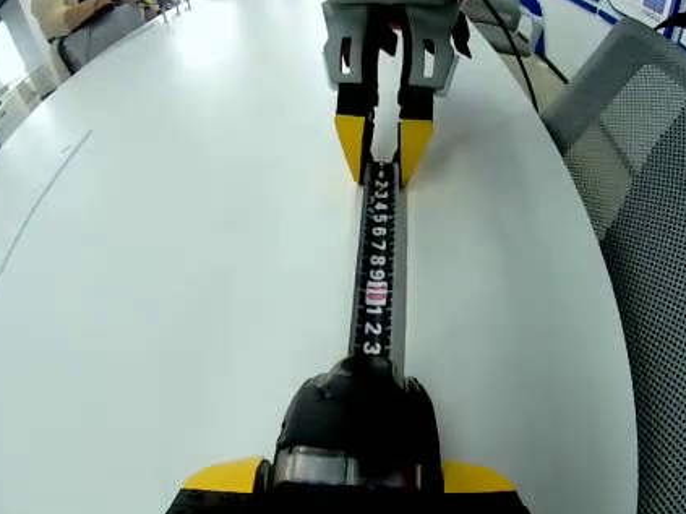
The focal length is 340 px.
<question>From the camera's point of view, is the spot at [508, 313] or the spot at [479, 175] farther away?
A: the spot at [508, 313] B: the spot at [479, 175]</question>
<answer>B: the spot at [479, 175]</answer>
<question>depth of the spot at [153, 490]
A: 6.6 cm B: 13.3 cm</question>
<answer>B: 13.3 cm</answer>
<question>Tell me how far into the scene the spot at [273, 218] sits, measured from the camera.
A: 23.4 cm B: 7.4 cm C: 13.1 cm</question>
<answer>A: 23.4 cm</answer>
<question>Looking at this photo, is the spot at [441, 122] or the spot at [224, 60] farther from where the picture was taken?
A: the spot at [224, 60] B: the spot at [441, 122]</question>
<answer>A: the spot at [224, 60]</answer>
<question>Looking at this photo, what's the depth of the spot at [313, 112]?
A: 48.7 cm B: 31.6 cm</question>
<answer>B: 31.6 cm</answer>
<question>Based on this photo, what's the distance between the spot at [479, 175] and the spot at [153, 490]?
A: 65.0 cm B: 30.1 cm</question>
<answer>B: 30.1 cm</answer>
